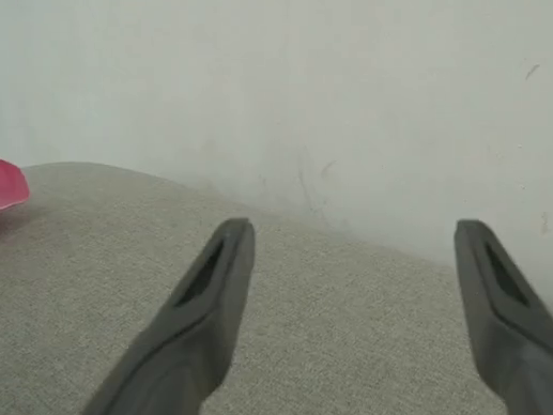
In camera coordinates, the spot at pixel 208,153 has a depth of 652 mm.
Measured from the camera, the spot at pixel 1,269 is 381 mm away.
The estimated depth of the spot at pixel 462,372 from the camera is 261 mm.
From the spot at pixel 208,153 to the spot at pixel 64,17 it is 282 mm.
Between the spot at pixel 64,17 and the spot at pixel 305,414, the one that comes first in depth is the spot at pixel 305,414.
